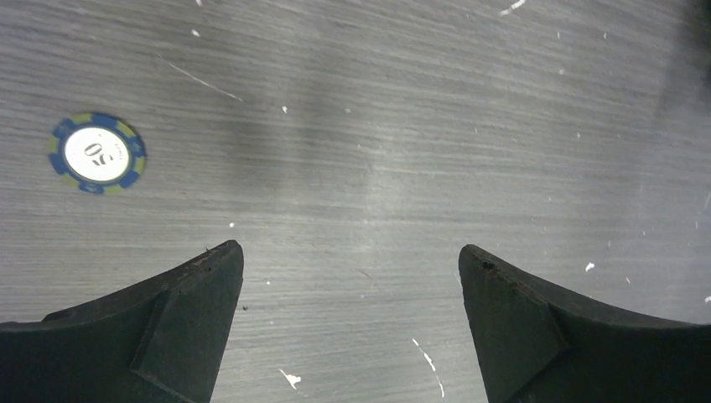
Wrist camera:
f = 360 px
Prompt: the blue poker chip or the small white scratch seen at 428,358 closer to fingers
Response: The blue poker chip

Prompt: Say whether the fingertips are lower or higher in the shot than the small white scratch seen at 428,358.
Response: Higher

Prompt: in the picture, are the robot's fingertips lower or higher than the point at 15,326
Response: Higher

